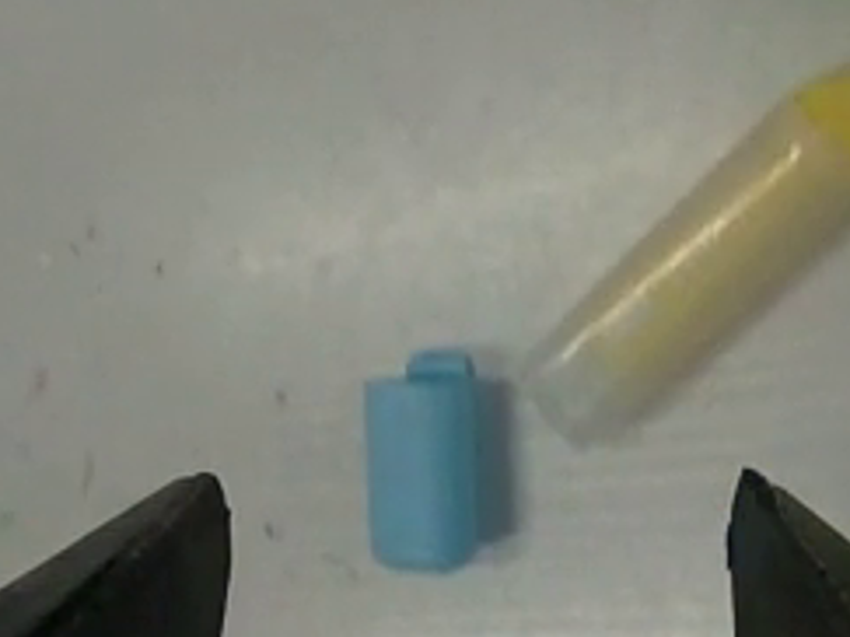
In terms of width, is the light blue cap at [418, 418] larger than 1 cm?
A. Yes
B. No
A

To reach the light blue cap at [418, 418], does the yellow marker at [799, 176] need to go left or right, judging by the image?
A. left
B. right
A

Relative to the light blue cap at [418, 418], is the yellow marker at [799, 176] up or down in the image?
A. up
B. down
A

